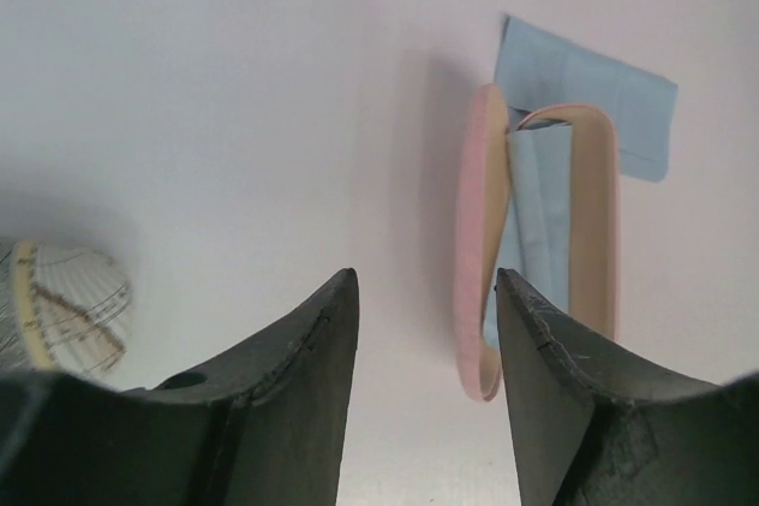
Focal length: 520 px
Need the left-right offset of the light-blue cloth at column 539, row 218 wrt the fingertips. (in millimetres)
Something like 62 mm right.
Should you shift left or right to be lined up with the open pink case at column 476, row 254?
The open pink case at column 476, row 254? right.
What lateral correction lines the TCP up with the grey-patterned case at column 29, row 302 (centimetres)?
From here, 15 cm left.
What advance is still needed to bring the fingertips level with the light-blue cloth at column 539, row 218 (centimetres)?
10 cm more.
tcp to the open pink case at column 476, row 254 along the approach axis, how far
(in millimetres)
Around 59 mm to go.
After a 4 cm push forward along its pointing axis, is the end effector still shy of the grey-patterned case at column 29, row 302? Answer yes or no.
No.
